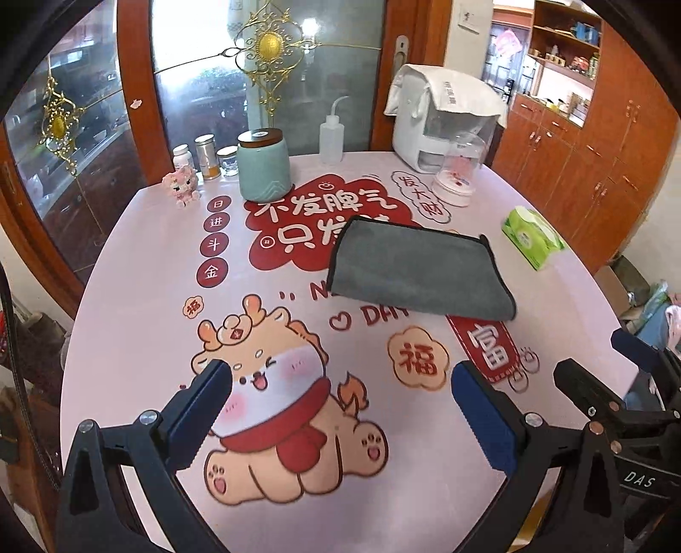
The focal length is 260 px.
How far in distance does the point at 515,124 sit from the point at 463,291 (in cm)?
227.0

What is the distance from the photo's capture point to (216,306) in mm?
351

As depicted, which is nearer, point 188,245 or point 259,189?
point 188,245

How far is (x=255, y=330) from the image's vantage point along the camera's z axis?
0.33 metres

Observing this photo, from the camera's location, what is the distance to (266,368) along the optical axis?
11.86 inches

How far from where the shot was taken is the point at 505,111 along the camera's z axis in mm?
487

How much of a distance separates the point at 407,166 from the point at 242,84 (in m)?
0.51

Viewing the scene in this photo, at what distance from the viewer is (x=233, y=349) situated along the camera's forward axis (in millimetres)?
313

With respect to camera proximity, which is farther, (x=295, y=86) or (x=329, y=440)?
(x=295, y=86)

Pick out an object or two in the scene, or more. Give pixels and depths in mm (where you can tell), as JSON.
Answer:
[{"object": "white appliance", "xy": [443, 115], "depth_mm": 507}, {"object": "green tissue pack", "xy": [532, 236], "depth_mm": 427}, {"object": "pink figurine", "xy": [183, 185], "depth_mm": 478}, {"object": "grey towel", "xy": [415, 270], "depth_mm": 401}, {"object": "squeeze bottle", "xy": [332, 132], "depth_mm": 573}, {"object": "glass dome", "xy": [458, 170]}]

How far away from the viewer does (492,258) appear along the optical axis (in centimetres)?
43.4

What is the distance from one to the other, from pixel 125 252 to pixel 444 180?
72.7 centimetres

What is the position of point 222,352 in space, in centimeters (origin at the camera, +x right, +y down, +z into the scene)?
(-15.0, 8.3, 30.9)

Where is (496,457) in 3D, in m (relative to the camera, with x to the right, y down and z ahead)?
(0.054, 0.058, 0.063)

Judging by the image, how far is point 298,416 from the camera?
0.879ft

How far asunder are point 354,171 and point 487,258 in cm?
38.7

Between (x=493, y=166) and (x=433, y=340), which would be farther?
(x=493, y=166)

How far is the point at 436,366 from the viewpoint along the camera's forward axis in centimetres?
31.4
